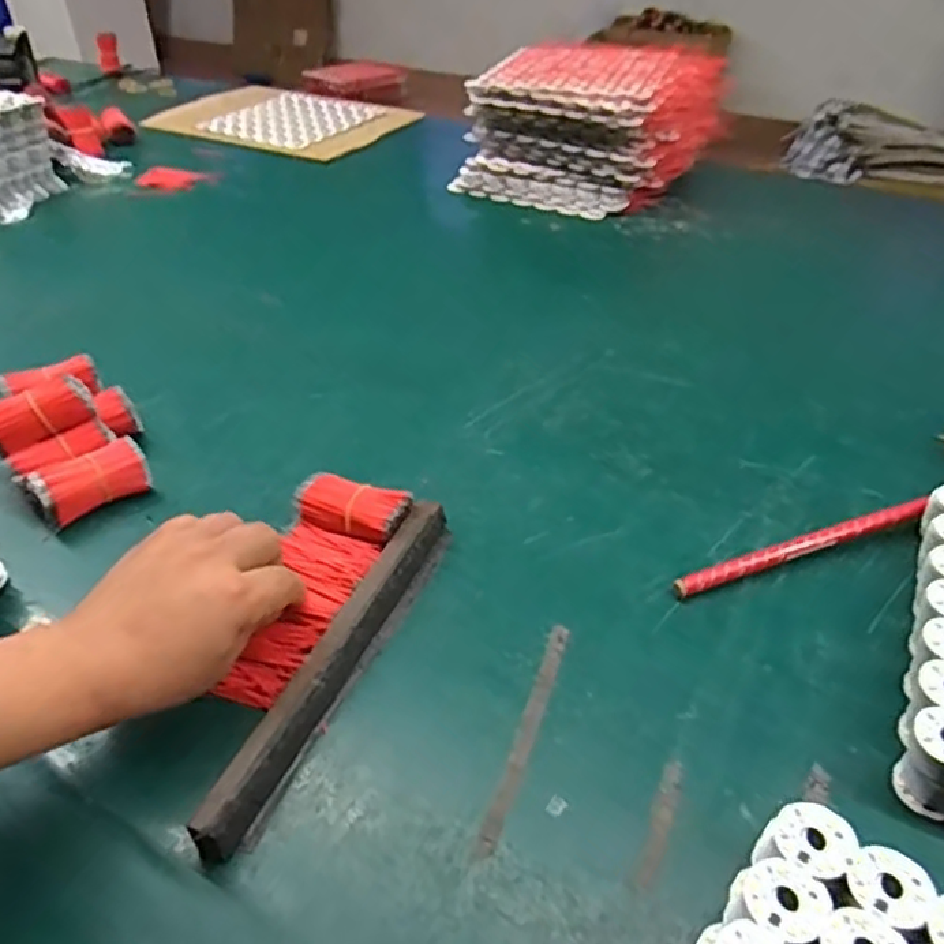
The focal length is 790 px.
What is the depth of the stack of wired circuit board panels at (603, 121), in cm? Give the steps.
Endpoints: (464, 112), (722, 126)
Physical span: about 32.2 cm
Span in pixels = sqrt((722 - 464)^2 + (126 - 112)^2) = 258 px
Depth = focal length * physical span / span in pixels = 790 * 32.2 / 258 = 98.6 cm
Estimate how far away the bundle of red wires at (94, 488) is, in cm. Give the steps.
Endpoints: (36, 506), (145, 457)
Physical span: about 8.1 cm
Span in pixels = sqrt((145 - 36)^2 + (506 - 457)^2) = 120 px
Depth = focal length * physical span / span in pixels = 790 * 8.1 / 120 = 53.3 cm
